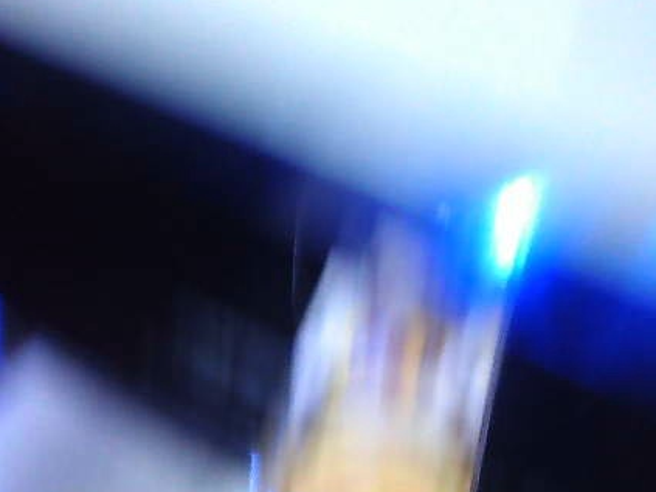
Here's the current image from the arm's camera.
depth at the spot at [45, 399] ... 0.325 m.
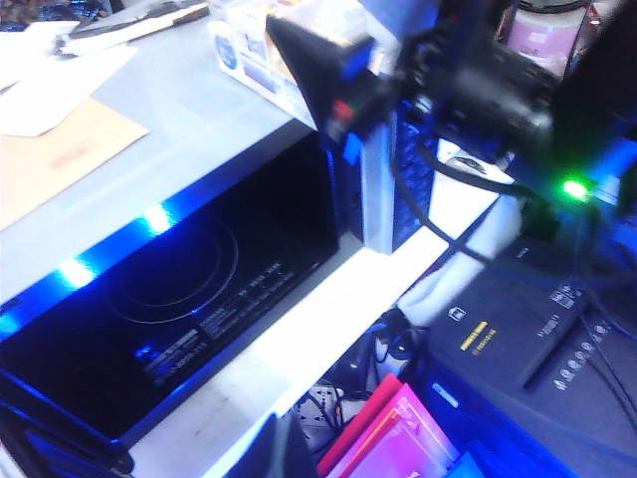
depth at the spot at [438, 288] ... 0.817 m.
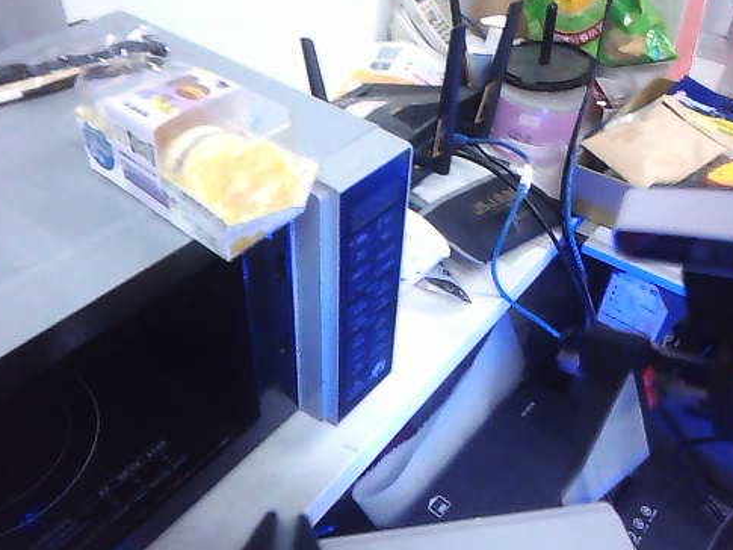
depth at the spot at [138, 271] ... 0.354 m.
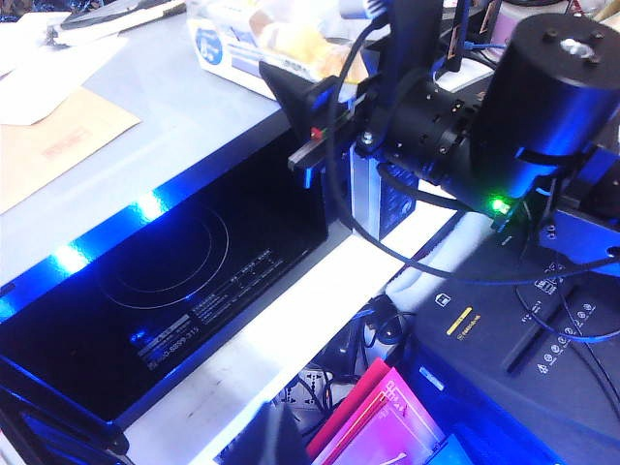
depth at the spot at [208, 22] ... 0.335 m.
